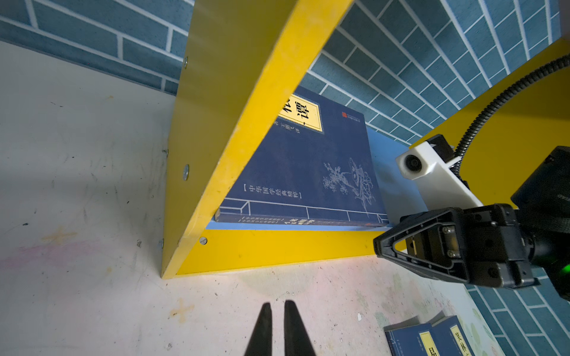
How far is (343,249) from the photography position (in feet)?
1.277

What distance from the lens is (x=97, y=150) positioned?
0.251 metres

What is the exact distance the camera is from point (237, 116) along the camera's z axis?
69 mm

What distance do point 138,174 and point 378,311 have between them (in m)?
0.454

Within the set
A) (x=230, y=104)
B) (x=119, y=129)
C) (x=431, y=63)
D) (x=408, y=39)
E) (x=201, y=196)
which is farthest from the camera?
(x=431, y=63)

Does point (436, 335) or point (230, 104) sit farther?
point (436, 335)

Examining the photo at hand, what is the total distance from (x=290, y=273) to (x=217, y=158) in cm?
26.7

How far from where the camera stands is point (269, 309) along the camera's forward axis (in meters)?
0.087

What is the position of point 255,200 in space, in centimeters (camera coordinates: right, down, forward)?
(-1.4, 0.4, 13.2)

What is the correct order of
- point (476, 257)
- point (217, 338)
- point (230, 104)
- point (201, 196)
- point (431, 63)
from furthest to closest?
point (431, 63)
point (217, 338)
point (476, 257)
point (201, 196)
point (230, 104)

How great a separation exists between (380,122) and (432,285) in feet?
1.464

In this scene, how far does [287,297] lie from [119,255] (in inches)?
8.41

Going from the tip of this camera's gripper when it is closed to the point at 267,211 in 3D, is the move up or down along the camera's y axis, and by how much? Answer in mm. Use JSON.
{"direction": "up", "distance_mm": 40}

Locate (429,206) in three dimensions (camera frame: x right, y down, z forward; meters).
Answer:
(0.170, 0.012, 0.222)

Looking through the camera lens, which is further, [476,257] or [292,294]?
[292,294]

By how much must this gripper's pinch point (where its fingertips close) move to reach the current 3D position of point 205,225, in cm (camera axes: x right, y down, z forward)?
(-4.5, -3.3, 3.5)

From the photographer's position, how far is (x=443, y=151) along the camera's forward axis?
0.667ft

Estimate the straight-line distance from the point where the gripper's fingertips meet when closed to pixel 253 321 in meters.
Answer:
0.187

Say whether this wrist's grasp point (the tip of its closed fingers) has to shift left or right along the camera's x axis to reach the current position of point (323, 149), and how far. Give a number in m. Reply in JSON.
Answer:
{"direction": "right", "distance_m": 0.045}

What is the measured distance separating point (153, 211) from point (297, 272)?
222 mm

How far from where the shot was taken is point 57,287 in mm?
179

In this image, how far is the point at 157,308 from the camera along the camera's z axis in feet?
0.682

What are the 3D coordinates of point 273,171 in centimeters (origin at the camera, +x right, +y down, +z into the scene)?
(-0.3, -1.6, 14.9)

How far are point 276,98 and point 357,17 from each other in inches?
16.35

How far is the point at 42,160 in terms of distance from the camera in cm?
21.8

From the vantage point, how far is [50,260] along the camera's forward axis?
7.26 inches

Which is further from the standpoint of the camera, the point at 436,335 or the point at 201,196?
the point at 436,335
